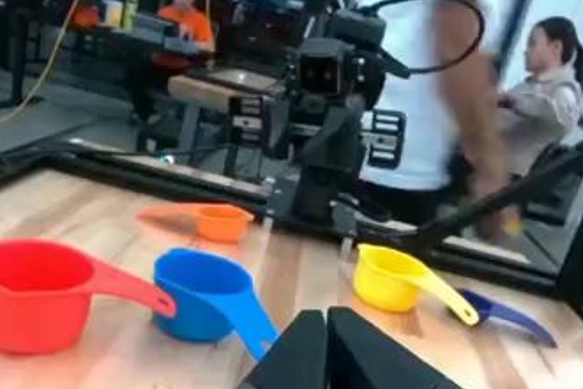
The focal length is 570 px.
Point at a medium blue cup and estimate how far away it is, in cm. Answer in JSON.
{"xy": [218, 280], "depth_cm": 49.2}
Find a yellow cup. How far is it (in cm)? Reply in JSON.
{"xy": [394, 274], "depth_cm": 58.3}
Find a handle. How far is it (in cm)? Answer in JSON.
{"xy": [430, 282], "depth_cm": 59.0}
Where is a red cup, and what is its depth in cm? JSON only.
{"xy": [37, 278], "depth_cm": 42.9}
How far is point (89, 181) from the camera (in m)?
0.750
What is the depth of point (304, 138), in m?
0.583
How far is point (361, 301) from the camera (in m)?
0.604
